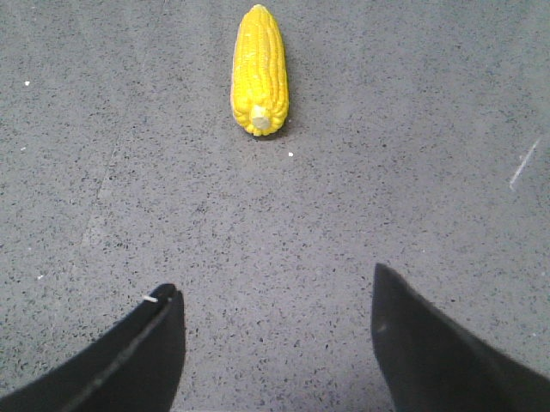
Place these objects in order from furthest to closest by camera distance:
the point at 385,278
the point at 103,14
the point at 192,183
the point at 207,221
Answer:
the point at 103,14 → the point at 192,183 → the point at 207,221 → the point at 385,278

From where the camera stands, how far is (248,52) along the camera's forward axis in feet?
1.239

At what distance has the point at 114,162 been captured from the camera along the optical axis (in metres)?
0.361

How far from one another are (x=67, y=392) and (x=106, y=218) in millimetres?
278

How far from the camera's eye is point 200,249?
0.311 m

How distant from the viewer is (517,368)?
72mm

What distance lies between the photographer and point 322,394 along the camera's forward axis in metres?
0.253

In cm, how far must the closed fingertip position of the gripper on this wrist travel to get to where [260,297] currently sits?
17.7

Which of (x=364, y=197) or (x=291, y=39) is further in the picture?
(x=291, y=39)

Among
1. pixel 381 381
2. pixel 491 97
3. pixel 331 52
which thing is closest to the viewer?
pixel 381 381

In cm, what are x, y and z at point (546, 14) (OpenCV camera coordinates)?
(31.9, -21.1, 49.4)

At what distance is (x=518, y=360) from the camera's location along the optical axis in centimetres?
26.3

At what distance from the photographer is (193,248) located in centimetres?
31.2

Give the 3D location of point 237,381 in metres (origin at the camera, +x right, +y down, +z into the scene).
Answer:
(-0.021, 0.112, 0.258)

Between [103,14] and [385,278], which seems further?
[103,14]

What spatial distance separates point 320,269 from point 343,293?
0.023m

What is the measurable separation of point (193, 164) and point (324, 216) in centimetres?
12.0

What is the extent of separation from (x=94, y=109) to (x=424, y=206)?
12.08 inches

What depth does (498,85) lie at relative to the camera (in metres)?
0.418

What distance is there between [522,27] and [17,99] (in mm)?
535

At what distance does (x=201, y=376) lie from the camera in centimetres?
25.9

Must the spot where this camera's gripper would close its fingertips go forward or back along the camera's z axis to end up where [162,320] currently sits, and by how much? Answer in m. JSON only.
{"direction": "back", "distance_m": 0.020}

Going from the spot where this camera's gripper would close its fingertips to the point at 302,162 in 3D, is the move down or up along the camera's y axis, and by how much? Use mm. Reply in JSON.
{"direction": "up", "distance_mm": 61}

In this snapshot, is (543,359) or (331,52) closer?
(543,359)

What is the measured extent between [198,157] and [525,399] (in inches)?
12.83

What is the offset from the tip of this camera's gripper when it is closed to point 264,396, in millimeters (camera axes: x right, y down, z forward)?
(-8, 87, 136)

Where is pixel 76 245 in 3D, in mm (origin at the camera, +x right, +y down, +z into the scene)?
(-144, 36, 314)
